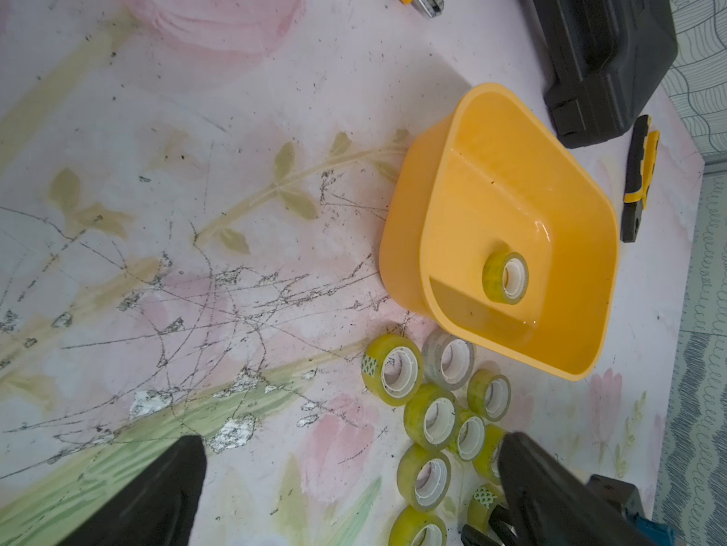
Say the depth of the yellowish roll at (394, 389). No need to be exact.
24 cm.
Is the yellowish roll at (394, 389) on the gripper's right or left side?
Right.
